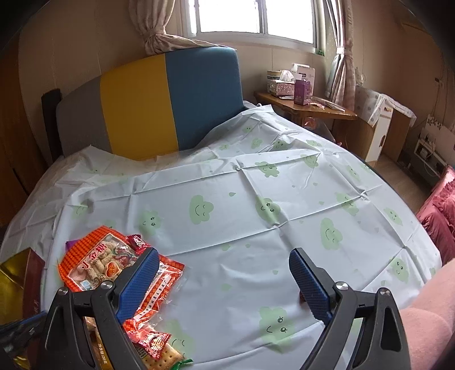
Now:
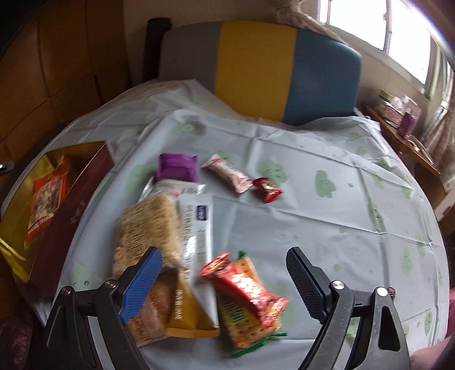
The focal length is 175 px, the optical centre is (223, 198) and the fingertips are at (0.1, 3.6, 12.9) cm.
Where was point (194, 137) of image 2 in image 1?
[88, 216]
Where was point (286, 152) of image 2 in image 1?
[160, 195]
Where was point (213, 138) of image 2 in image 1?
[101, 210]
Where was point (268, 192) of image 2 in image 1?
[139, 247]
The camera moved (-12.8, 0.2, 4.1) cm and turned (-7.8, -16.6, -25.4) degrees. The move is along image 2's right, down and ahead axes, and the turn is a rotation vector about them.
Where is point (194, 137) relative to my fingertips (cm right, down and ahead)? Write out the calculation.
In image 1: (88, 216)
Lens distortion: too large to triangulate
Depth by eye ≈ 32.8 cm
Right of the camera ≈ -5.7 cm
Down from the camera ≈ -12.1 cm
From the fingertips = (right, down, depth) − fingertips = (-5.7, -12.1, 32.8) − (0.1, 3.6, 12.9) = (-5.8, -15.7, 19.9) cm
Between the fingers? no
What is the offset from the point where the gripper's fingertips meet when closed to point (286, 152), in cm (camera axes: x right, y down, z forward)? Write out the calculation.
In image 1: (160, 195)
Lens distortion: too large to triangulate
Depth by eye ≈ 31.9 cm
Right of the camera ≈ 12.4 cm
Down from the camera ≈ -9.0 cm
From the fingertips = (right, down, depth) − fingertips = (12.4, -9.0, 31.9) − (0.1, 3.6, 12.9) = (12.3, -12.6, 19.0) cm
Between the fingers? no
